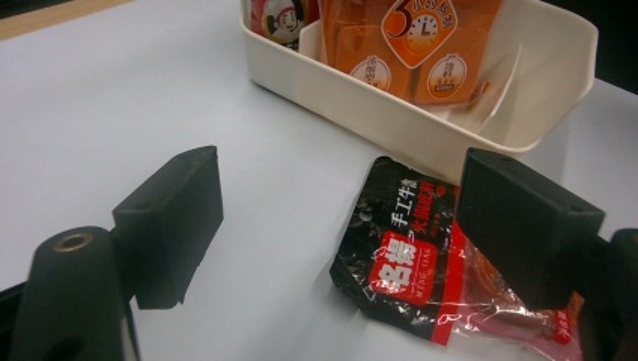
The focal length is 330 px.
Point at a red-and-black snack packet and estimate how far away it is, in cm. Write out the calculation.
Pixel: (397, 265)
Edges: (347, 225), (462, 269)
Apparent size = √((462 - 347)² + (269 - 225)²) = 123 px
True size ≈ 6.9 cm
Depth = focal length × true size / apparent size = 330 × 6.9 / 123 = 18.5 cm
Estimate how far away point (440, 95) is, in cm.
27.0
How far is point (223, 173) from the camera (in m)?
0.215
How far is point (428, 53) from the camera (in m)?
0.245
